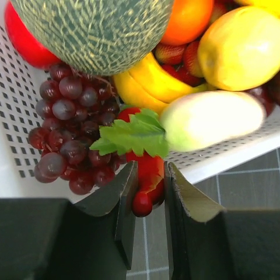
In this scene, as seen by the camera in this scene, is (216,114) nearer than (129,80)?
Yes

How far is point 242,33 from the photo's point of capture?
0.184 metres

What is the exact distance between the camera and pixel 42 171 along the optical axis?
7.11 inches

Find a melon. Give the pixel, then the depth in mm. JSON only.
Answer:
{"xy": [96, 29], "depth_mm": 138}

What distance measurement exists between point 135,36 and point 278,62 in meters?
0.132

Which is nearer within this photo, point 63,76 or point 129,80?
point 63,76

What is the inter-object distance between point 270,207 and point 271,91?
173mm

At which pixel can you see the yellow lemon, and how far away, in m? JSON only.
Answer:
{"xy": [244, 47], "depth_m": 0.184}

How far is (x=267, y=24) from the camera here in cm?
18.2

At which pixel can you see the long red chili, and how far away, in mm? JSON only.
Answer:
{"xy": [150, 174], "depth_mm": 133}

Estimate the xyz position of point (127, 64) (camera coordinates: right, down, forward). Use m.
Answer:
(-0.009, -0.056, 0.172)

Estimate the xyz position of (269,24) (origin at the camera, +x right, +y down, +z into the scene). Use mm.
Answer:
(108, -97, 182)

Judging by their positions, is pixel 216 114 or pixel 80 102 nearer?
pixel 216 114

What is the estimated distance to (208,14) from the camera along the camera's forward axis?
22.2cm

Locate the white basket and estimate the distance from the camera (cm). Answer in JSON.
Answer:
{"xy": [2, 146], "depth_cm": 17.3}

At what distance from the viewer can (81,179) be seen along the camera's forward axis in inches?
7.76

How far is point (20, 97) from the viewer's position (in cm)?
22.2

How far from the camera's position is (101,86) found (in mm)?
233

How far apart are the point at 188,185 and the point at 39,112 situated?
17.7 cm

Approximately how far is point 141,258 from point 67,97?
0.202 meters

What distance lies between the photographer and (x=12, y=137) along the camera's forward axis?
18.7cm
